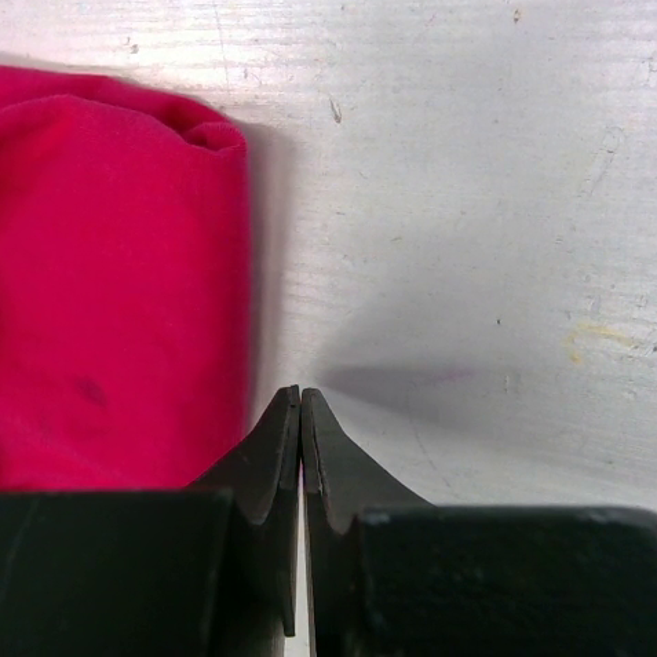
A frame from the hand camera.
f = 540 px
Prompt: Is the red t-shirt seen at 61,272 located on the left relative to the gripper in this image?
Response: Yes

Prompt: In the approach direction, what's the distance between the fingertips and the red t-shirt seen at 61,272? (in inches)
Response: 1.2 inches

